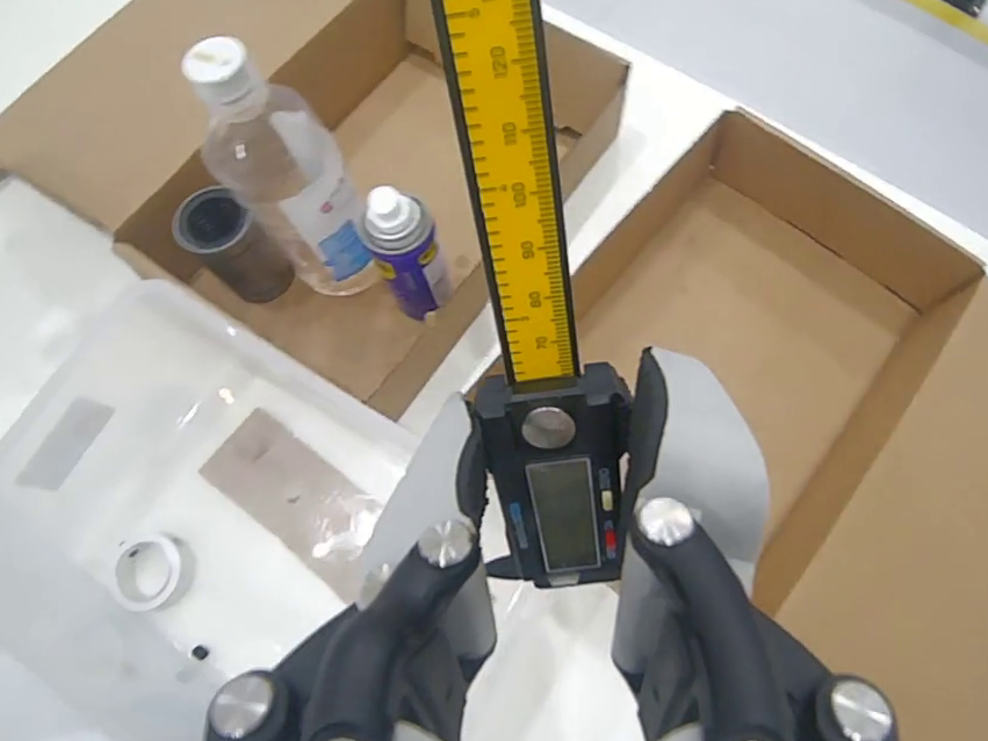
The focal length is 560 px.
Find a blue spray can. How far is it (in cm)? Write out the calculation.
Location: (402, 243)
Opposite edges: (375, 263), (436, 237)
Size in pixels = sqrt((436 - 375)^2 + (263 - 237)^2) = 66 px
Actual size ≈ 4.0 cm
Depth = focal length * actual size / size in pixels = 560 * 4.0 / 66 = 33.9 cm
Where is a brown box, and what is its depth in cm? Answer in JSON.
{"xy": [974, 541], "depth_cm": 33.5}
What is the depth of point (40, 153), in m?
0.418
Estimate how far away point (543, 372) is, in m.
0.126
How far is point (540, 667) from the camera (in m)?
0.349
